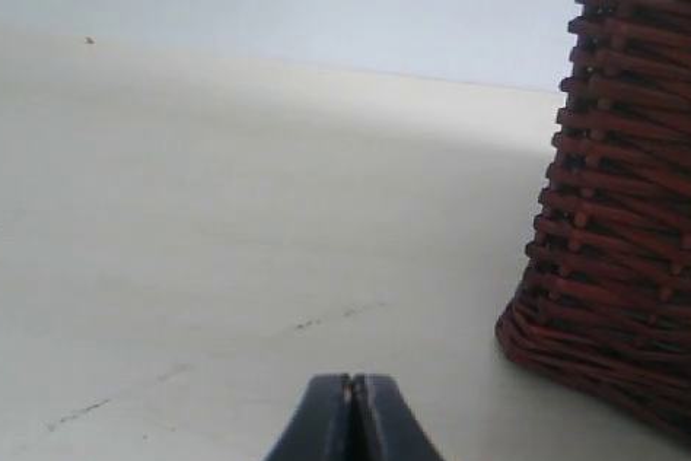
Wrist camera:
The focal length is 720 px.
Where does the wicker basket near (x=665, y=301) sit laterally compared with the fingertips?
12 centimetres to the right
Along the gripper's axis, how far is the wicker basket ahead of the jaws?
15 centimetres
